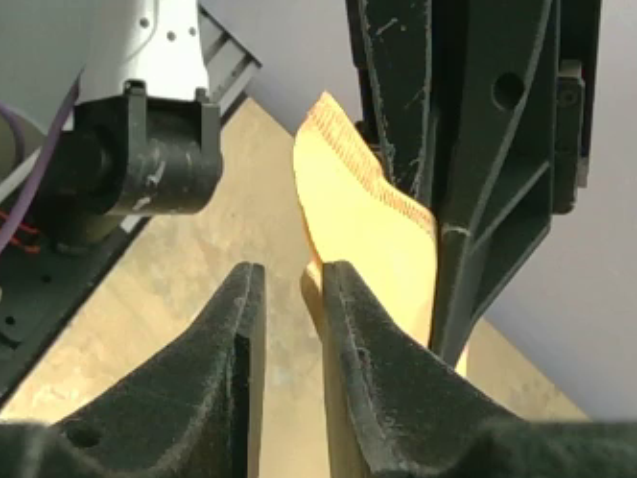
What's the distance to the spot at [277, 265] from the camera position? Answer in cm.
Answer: Around 69.9 cm.
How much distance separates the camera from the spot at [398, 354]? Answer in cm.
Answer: It's about 9.9 cm away.
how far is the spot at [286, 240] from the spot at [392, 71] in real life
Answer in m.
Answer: Estimated: 0.504 m.
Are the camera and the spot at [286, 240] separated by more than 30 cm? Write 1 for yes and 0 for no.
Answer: 1
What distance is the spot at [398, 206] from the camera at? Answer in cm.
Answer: Approximately 20.0 cm.
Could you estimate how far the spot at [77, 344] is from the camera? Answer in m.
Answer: Estimated at 0.548 m.
